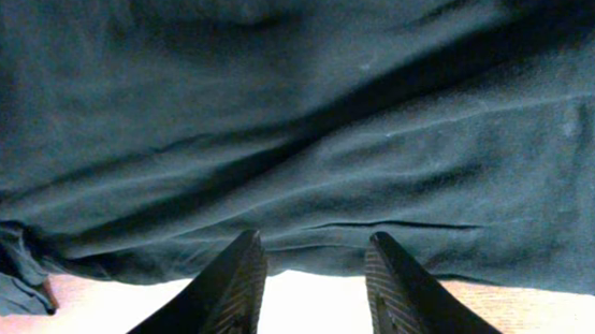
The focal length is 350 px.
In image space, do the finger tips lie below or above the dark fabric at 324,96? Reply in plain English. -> The finger tips appear below the dark fabric at 324,96 in the image.
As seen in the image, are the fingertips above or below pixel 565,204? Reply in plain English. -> In the image, the fingertips are below pixel 565,204.
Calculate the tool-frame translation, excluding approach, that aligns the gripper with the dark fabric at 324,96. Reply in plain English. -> It's 0.4 cm to the right and 2.7 cm up.
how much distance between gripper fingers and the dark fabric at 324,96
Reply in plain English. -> approx 7.4 cm
